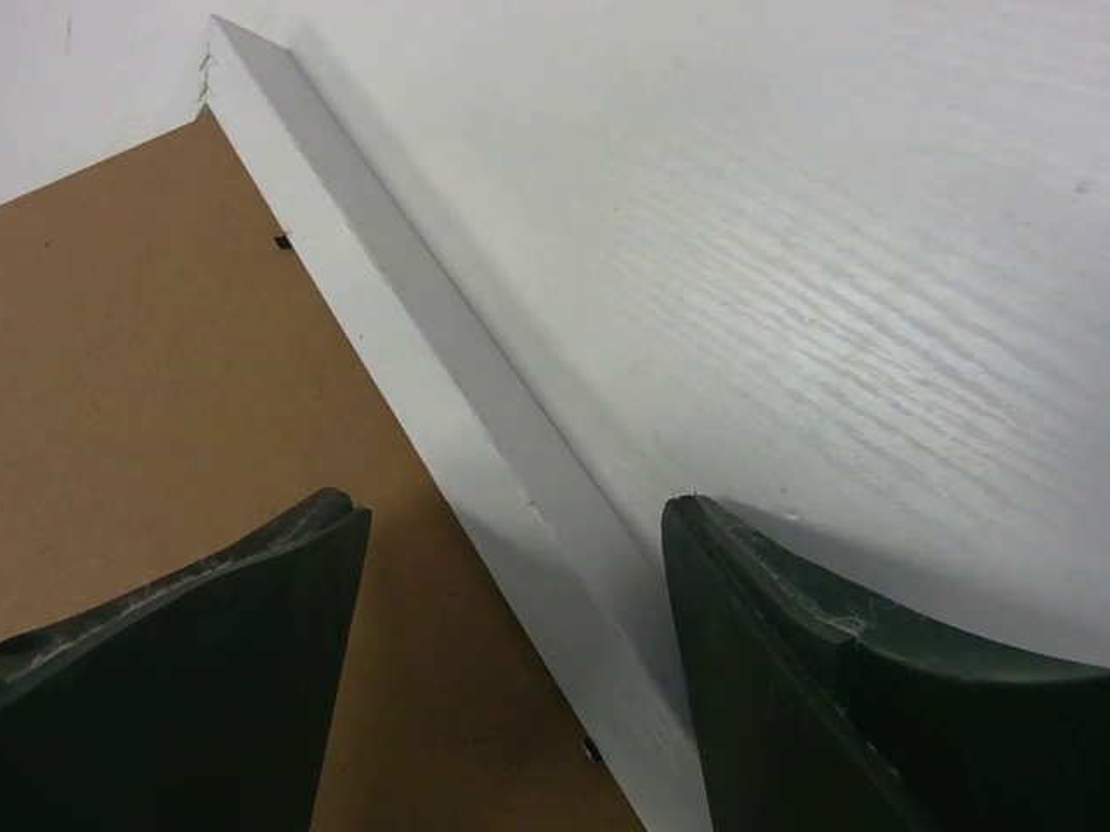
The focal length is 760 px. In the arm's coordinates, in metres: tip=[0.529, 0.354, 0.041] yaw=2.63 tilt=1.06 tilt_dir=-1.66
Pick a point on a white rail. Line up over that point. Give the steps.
White rail: at (489, 451)
Going straight down, the gripper lands at: (511, 507)
Offset right in the picture ≈ -0.005 m
Offset up in the picture ≈ 0.011 m
Picture right, in the arm's axes = (cos(yaw), sin(yaw)) = (cos(2.63), sin(2.63)) = (-0.872, 0.490)
Picture up, in the arm's axes = (-sin(yaw), cos(yaw)) = (-0.490, -0.872)
Move = offset right · picture right + offset up · picture up = -0.005 · (-0.872, 0.490) + 0.011 · (-0.490, -0.872) = (-0.001, -0.012) m
Target = tip + move = (0.529, 0.354) + (-0.001, -0.012) = (0.528, 0.342) m
Distance to move = √((-0.001)² + (-0.012)²) = 0.012 m
Lined up already (within 0.02 m)? 0.012 < 0.02, so yes
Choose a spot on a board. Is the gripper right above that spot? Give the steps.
Board: at (56, 383)
Going straight down, the gripper lands at: (511, 507)
Offset right in the picture ≈ -0.114 m
Offset up in the picture ≈ 0.027 m
Picture right, in the arm's axes = (cos(yaw), sin(yaw)) = (cos(2.63), sin(2.63)) = (-0.872, 0.490)
Picture up, in the arm's axes = (-sin(yaw), cos(yaw)) = (-0.490, -0.872)
Move = offset right · picture right + offset up · picture up = -0.114 · (-0.872, 0.490) + 0.027 · (-0.490, -0.872) = (0.086, -0.079) m
Target = tip + move = (0.529, 0.354) + (0.086, -0.079) = (0.615, 0.275) m
Distance to move = √(0.086² + (-0.079)²) = 0.117 m
Lined up (within 0.02 m)? 0.117 ≥ 0.02, so no
